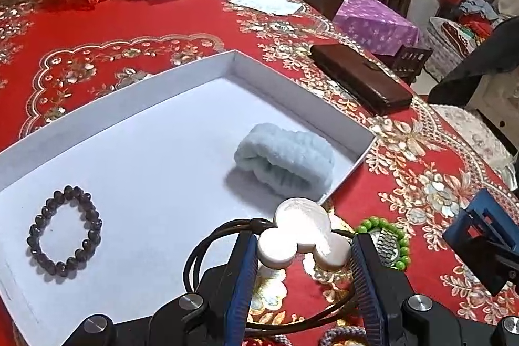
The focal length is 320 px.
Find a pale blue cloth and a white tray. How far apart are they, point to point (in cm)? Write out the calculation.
Pale blue cloth: at (294, 162), depth: about 25.5 cm
White tray: at (151, 150), depth: about 27.3 cm
Difference across the image: about 13.2 cm
Depth difference = 27.3 - 25.5 = 1.8 cm
Distance = sqrt(difference across the image^2 + depth difference^2) = sqrt(13.2^2 + 1.8^2) = 13.3 cm
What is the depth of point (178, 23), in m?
0.47
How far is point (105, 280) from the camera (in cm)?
18.2
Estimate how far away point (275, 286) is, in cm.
22.3
